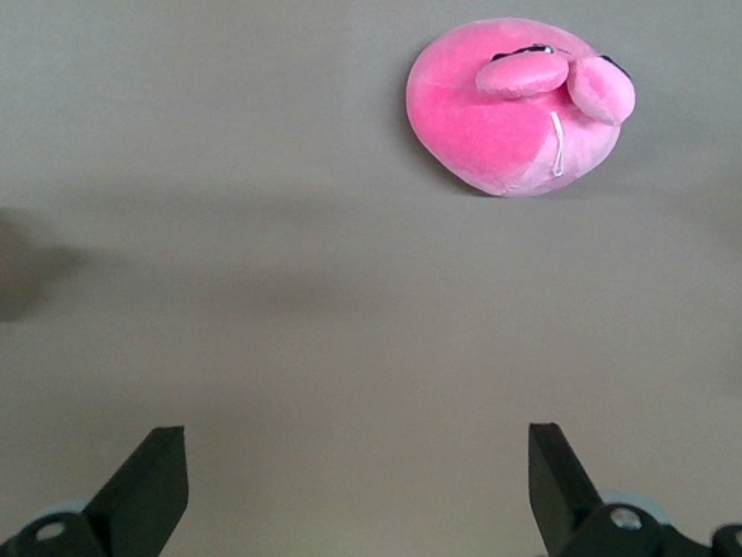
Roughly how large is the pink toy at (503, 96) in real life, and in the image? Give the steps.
True span ≈ 17.9 cm
Endpoints: (429, 46), (600, 163)
Span in pixels = √((600 - 429)² + (163 - 46)²) = 207 px
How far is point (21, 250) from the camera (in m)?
0.610
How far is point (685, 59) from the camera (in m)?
0.575
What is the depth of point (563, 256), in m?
0.609
